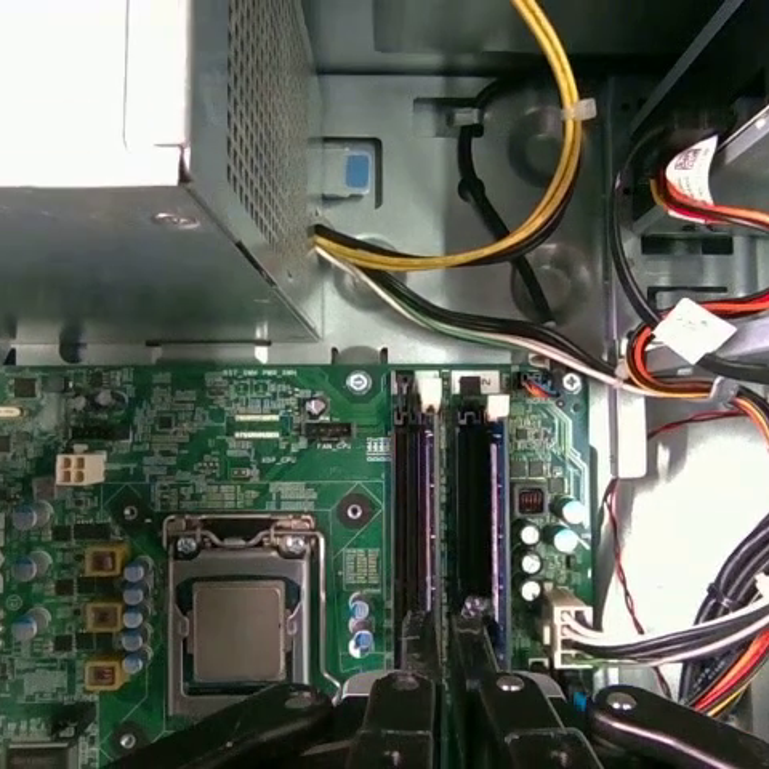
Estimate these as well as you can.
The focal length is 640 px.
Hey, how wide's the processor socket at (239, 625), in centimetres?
3.1 centimetres
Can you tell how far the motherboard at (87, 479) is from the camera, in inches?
7.9 inches
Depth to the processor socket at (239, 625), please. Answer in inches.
8.1 inches
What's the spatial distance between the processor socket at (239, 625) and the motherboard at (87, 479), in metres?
0.068 metres
